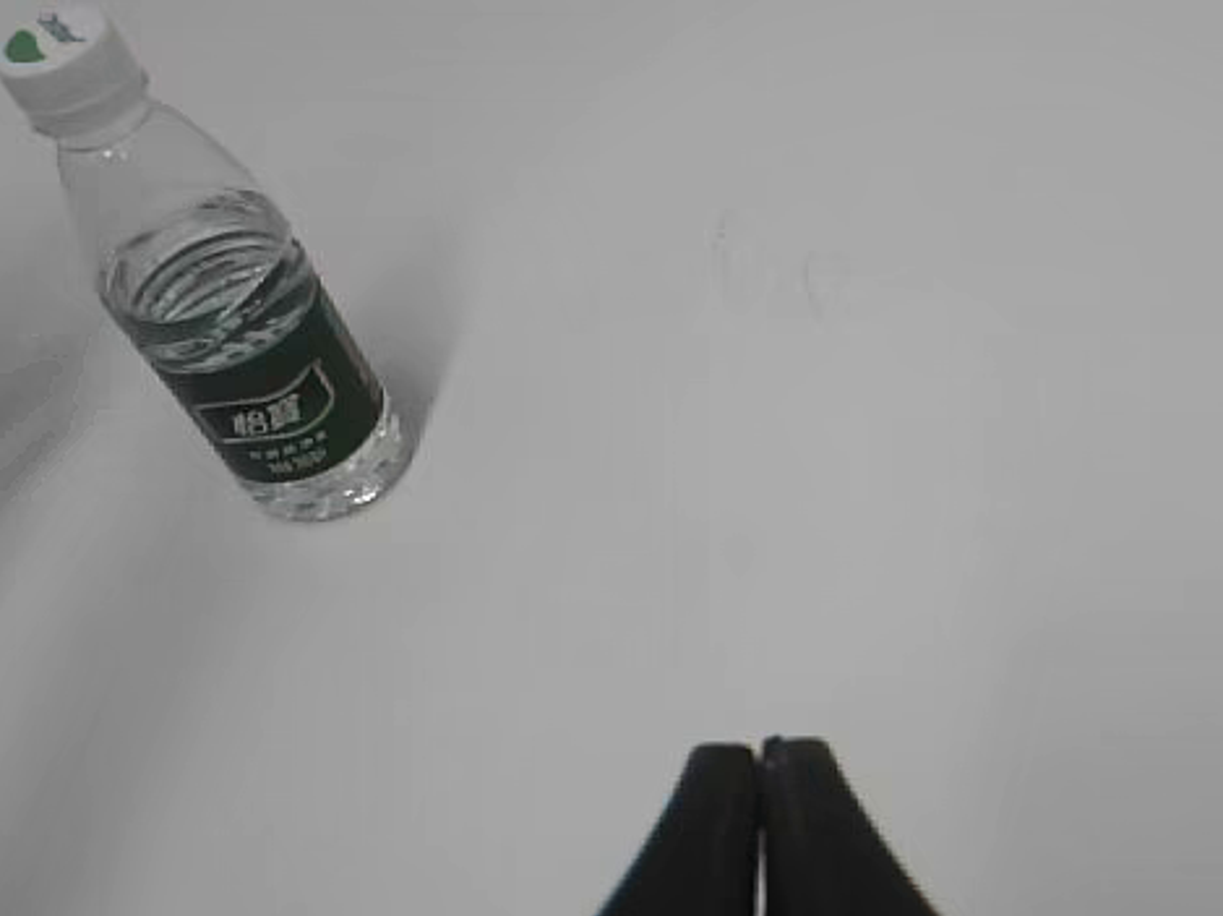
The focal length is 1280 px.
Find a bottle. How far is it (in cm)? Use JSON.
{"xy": [207, 280], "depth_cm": 35.2}
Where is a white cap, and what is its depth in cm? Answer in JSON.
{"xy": [69, 66], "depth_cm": 30.8}
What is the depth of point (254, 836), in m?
0.378
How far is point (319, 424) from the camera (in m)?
0.404
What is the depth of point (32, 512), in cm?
46.8
